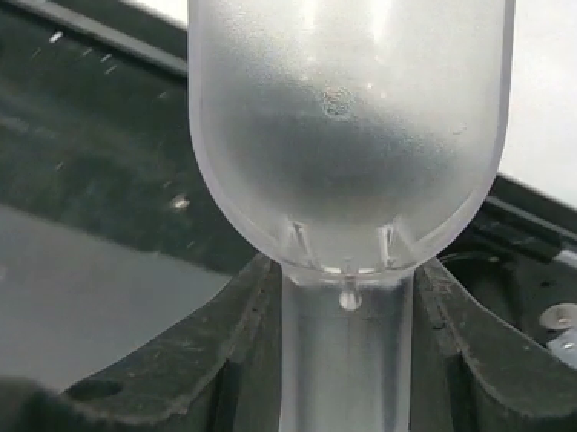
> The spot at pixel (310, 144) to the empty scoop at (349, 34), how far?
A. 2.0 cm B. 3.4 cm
A.
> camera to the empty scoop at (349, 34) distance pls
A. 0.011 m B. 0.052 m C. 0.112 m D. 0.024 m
C.
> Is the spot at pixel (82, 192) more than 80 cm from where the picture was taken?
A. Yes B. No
B.
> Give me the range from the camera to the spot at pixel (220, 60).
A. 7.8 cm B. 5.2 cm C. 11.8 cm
C.
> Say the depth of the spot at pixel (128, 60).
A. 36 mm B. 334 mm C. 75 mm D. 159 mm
B.
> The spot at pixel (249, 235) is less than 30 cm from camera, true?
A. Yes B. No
A.
